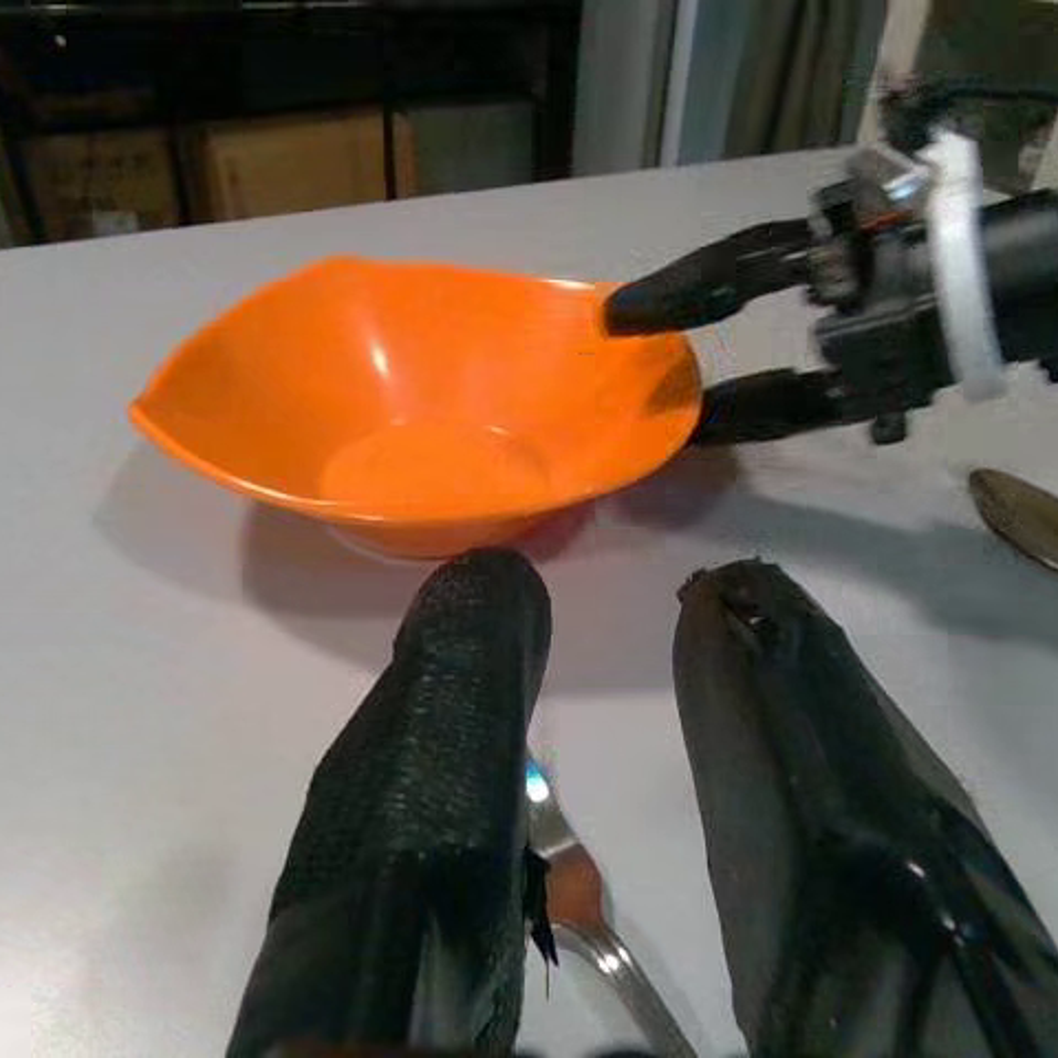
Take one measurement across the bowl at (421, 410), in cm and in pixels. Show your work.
Actual span ≈ 17.2 cm
Edge pixels: (154, 377), (681, 443)
Span in pixels = √((681 − 154)² + (443 − 377)²) = 531 px
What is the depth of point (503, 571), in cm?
8.6
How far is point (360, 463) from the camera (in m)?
0.343
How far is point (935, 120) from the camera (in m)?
0.259
